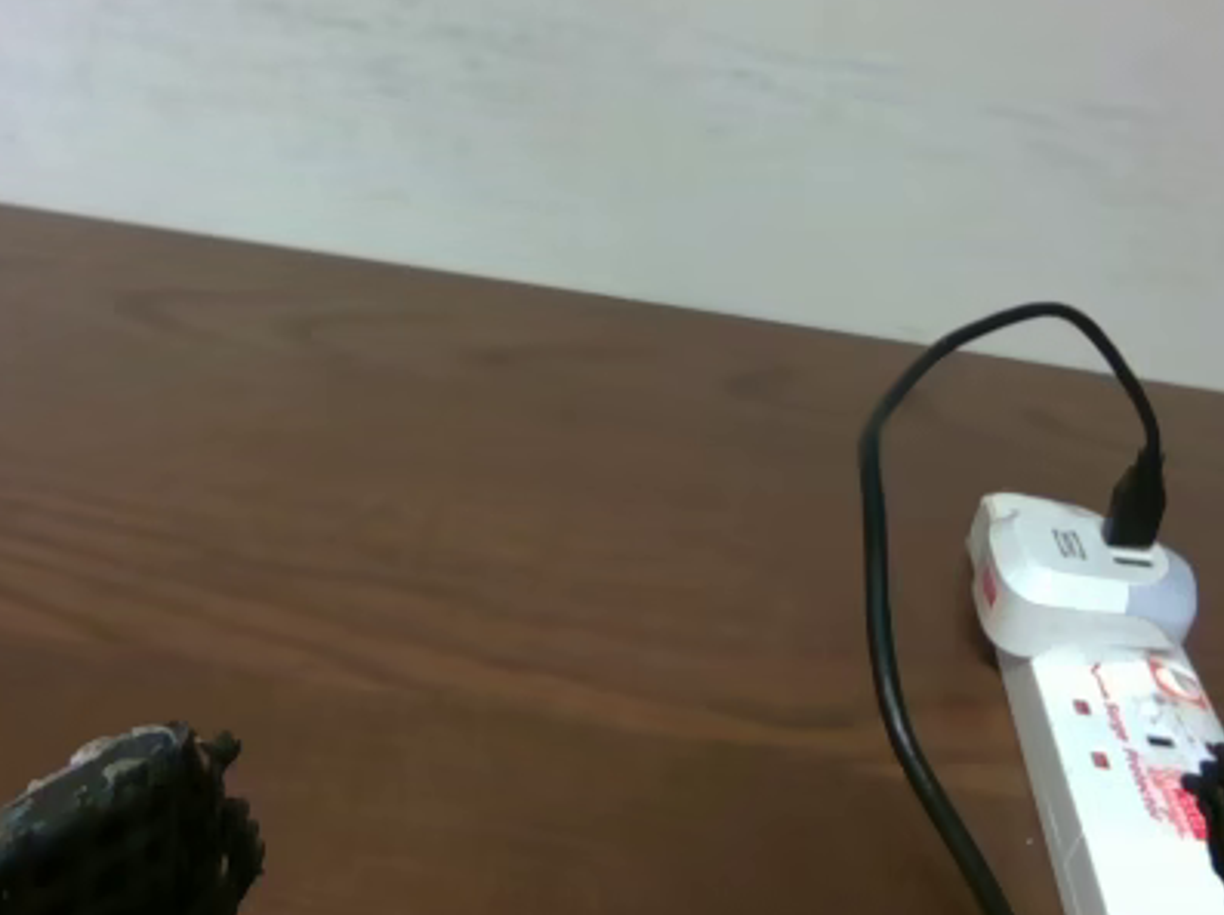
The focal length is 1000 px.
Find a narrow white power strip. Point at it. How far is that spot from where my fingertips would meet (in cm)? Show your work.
Where the fingertips would meet: pixel (694, 819), depth ≈ 9.5 cm
Narrow white power strip: pixel (1086, 605), depth ≈ 34.1 cm
Forward = object depth − fingertip depth = 34.1 − 9.5 = 24.6 cm
Right of the fingertips ≈ 13.3 cm
Down from the fingertips ≈ 1.8 cm
Total distance = √(forward² + right² + down²) = √(24.6² + 13.3² + 1.8²) = 28.0 cm
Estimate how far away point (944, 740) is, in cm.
34.0
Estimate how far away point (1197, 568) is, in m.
0.456
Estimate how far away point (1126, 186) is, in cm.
57.4
